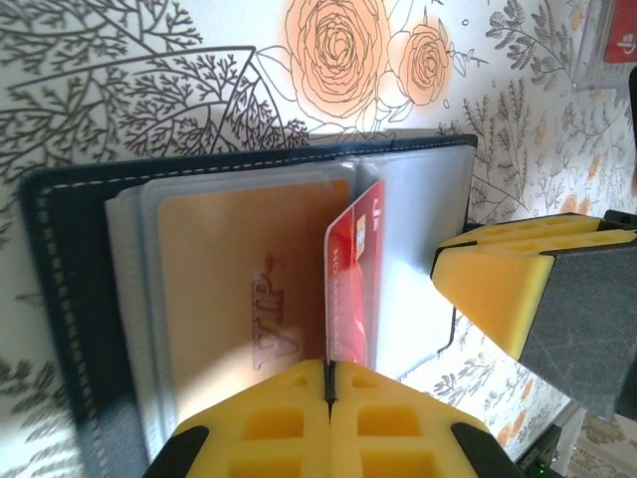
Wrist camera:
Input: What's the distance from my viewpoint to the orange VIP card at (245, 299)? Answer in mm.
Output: 101
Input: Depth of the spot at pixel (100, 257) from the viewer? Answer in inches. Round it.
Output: 3
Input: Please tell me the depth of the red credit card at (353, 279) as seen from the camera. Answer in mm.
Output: 111
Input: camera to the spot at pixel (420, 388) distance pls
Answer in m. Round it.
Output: 0.20
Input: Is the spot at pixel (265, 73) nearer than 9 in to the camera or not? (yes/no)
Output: yes
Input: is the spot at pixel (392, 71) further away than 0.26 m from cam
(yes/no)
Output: no
